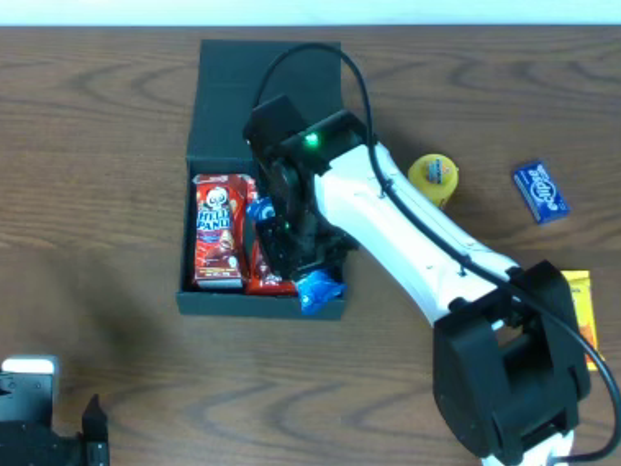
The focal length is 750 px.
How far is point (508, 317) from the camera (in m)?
0.539
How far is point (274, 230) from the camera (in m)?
0.801
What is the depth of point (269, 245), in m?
0.795
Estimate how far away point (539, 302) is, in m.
0.495
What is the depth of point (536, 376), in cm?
52.6
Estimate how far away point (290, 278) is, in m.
0.807
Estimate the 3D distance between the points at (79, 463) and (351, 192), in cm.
31.5
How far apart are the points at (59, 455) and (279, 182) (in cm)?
29.4
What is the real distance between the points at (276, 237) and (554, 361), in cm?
35.1
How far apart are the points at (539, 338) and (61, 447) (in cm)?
35.4
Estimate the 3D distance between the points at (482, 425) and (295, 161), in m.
0.262
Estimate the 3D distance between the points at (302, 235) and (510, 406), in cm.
29.5
